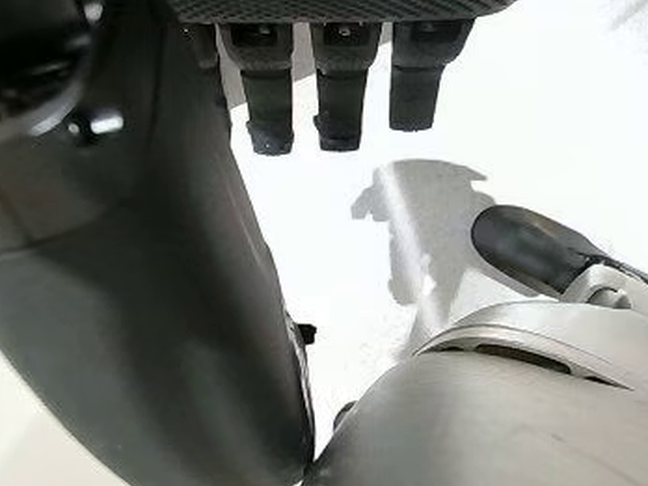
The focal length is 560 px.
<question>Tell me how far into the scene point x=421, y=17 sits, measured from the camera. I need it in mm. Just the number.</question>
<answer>96</answer>
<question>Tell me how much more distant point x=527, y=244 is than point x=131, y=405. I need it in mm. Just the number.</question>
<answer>531</answer>
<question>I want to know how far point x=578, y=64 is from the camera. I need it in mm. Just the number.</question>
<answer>632</answer>
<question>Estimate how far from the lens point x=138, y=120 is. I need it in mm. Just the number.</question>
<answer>50</answer>
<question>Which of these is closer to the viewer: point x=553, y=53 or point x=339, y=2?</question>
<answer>point x=339, y=2</answer>
